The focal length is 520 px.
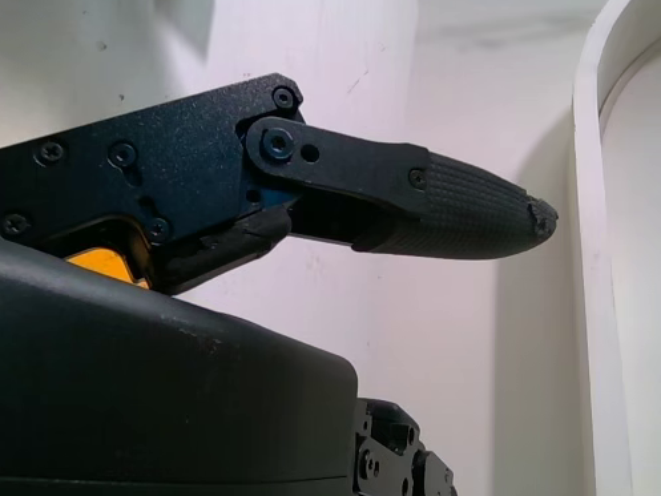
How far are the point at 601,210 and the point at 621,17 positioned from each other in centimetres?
31.5

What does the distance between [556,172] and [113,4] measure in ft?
2.059

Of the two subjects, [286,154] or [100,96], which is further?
[100,96]

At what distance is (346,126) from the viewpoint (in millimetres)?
533

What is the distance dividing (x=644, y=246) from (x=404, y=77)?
1.242 ft

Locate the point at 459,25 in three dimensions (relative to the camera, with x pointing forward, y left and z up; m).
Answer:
(0.810, -0.201, 0.347)

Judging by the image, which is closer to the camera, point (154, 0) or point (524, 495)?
point (154, 0)

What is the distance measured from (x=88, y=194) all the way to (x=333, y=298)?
1.358ft

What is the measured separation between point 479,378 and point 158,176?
621mm

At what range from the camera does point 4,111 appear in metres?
0.200

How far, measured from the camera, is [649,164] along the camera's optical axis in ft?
2.363

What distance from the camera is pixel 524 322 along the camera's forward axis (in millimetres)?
652

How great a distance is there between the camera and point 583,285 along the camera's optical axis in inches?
21.37

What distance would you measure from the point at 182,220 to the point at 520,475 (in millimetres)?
613

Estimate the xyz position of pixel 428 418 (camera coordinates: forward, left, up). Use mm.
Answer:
(636, -118, -204)

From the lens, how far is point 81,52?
0.235 meters

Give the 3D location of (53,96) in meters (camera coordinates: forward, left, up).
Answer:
(0.221, 0.121, 0.066)

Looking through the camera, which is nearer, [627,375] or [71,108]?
[71,108]

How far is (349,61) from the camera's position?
539mm

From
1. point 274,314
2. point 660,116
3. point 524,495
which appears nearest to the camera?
point 274,314

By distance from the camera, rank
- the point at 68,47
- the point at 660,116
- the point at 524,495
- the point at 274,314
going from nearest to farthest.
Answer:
1. the point at 68,47
2. the point at 274,314
3. the point at 524,495
4. the point at 660,116

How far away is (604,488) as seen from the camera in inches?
17.48

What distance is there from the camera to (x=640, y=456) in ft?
1.838
